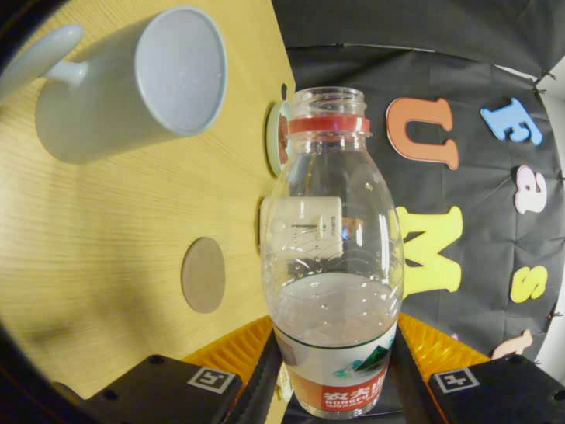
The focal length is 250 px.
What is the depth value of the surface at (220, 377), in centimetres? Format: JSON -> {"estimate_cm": 7.3}
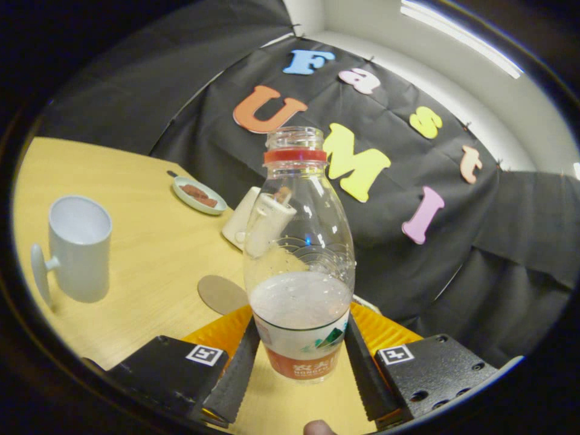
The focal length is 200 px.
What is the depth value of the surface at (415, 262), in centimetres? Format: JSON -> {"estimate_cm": 77.0}
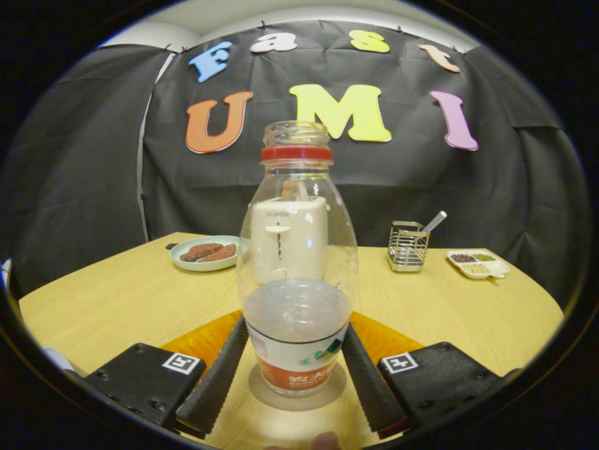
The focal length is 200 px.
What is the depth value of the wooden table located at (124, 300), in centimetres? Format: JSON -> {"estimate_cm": 25.7}
